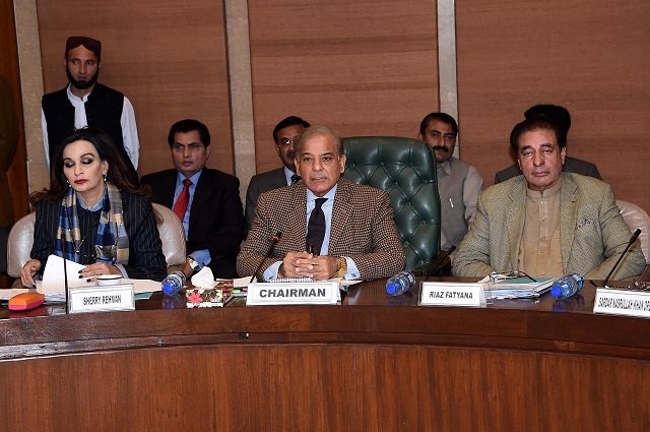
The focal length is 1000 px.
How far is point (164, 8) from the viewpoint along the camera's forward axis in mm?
5699

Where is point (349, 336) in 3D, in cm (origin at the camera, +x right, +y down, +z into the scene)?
(6, 31, 253)

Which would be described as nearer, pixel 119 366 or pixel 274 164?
pixel 119 366

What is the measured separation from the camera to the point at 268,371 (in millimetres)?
2564

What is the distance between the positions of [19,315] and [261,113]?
3.25m

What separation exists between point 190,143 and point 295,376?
2.85 m

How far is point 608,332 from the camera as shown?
2.26 m

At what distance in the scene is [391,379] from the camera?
8.18 feet

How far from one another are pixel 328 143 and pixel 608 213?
966mm

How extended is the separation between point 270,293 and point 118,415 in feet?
1.64

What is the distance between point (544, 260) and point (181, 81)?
2976mm

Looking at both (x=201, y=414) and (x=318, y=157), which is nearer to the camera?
(x=201, y=414)

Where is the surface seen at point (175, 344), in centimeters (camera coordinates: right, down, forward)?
(-39, 33, 259)

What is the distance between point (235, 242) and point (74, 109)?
126 cm

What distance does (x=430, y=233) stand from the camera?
391cm

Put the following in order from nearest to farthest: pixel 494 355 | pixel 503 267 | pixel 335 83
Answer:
pixel 494 355 → pixel 503 267 → pixel 335 83

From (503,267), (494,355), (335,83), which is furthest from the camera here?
(335,83)

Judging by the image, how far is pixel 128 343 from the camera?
259 centimetres

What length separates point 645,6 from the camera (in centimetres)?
526

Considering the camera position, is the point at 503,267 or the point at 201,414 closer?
the point at 201,414

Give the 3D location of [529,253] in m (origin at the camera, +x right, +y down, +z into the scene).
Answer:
(0.71, 0.13, 3.44)

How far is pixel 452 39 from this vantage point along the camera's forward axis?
215 inches

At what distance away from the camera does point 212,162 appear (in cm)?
582
